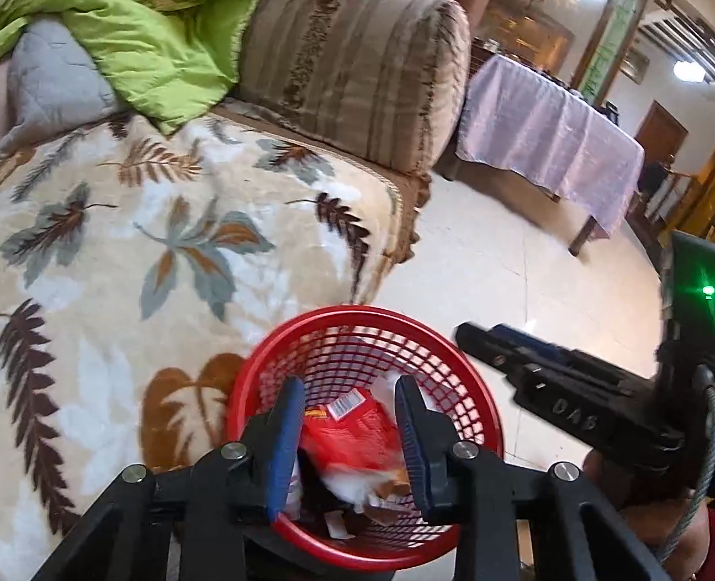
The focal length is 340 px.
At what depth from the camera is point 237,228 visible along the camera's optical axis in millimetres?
325

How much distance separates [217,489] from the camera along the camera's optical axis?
0.060 m

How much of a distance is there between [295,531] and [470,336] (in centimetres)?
15.3

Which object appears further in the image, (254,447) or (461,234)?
(461,234)

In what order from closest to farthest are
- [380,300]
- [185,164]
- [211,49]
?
[185,164], [211,49], [380,300]

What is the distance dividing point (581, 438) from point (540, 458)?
81.0 cm

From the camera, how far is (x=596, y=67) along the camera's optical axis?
1.903 m

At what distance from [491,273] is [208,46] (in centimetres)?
116.4

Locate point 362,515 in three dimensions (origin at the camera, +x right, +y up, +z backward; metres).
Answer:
(0.006, -0.205, -0.262)

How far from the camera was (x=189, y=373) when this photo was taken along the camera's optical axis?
0.217m

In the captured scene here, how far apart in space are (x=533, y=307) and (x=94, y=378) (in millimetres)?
1291

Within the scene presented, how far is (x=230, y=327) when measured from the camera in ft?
0.834

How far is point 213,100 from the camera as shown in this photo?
1.807 feet

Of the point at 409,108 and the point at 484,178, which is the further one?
the point at 484,178

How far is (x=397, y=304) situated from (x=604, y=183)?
4.561 feet

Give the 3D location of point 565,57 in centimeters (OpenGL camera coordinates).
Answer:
(214.5, 239.6, -237.1)

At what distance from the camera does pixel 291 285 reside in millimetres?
310

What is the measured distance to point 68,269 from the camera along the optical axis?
0.227m

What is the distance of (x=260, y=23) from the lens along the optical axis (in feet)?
1.681

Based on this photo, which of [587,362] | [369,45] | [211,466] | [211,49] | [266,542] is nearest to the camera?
[211,466]

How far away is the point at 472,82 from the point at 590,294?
47.24 inches

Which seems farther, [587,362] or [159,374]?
[159,374]

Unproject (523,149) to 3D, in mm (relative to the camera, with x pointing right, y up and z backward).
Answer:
(852, 726, -1488)
